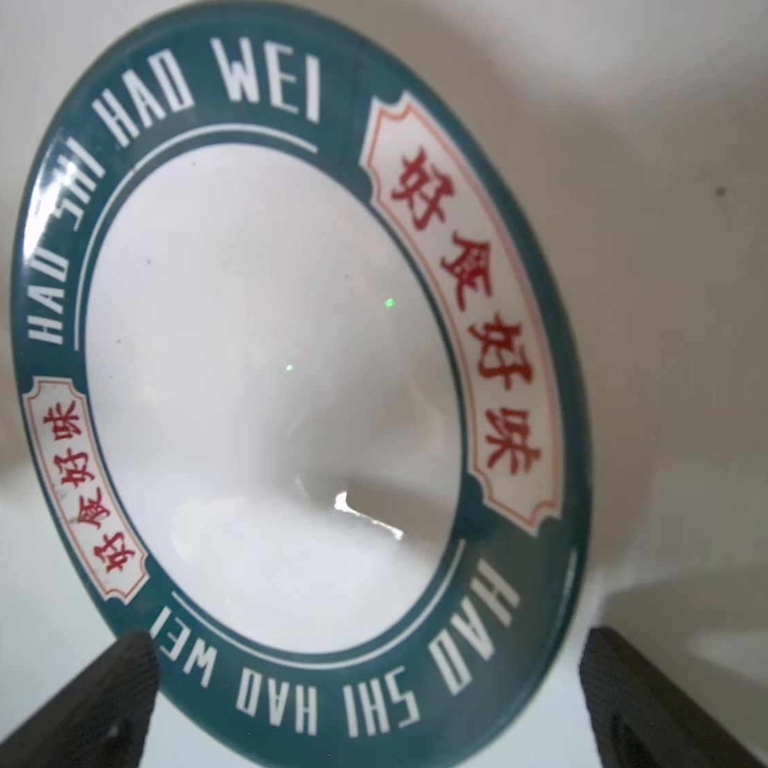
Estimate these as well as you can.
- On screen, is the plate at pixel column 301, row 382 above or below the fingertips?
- above
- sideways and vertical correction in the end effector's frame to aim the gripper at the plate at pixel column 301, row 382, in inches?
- 0.6 inches left, 1.5 inches up
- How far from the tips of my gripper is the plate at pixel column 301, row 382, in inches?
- 2.4 inches
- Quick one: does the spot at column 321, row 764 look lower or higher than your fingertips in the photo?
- lower
